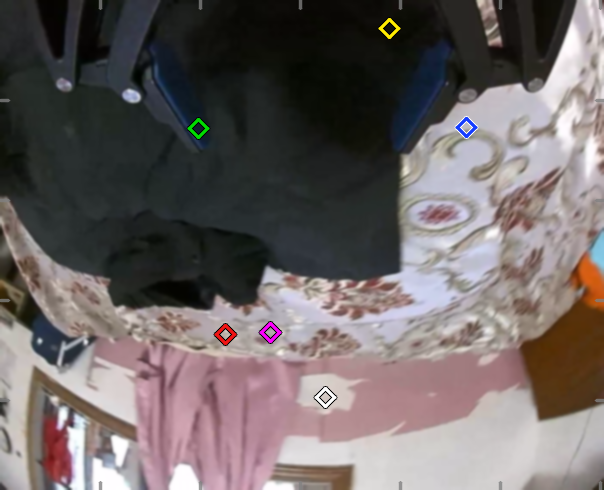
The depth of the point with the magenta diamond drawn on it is 66 cm.
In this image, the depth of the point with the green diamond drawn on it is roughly 10 cm.
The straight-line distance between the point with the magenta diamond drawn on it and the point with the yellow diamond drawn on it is 67 cm.
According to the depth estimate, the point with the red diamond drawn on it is 72 cm from the camera.
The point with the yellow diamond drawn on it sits 10 cm from the camera.
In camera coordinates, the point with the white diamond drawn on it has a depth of 92 cm.
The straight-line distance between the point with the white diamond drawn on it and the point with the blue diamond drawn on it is 104 cm.
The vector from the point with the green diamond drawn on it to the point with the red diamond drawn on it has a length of 72 cm.
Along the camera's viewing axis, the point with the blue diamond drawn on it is 15 cm out.
